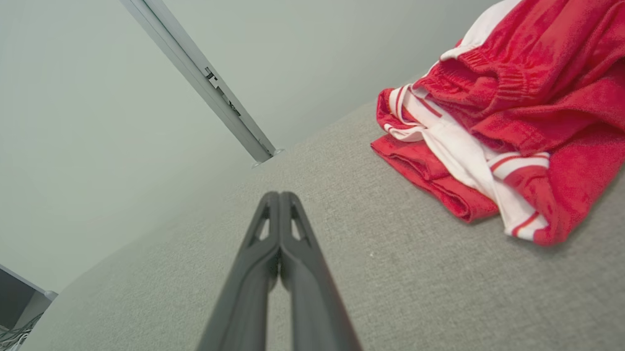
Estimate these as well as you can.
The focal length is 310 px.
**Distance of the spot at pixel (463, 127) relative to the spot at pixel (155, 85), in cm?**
64.2

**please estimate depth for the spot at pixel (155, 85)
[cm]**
65.4

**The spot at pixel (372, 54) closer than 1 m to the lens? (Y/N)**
Y

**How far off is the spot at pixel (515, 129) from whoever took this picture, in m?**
0.204

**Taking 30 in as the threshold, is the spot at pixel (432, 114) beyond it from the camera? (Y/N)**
N

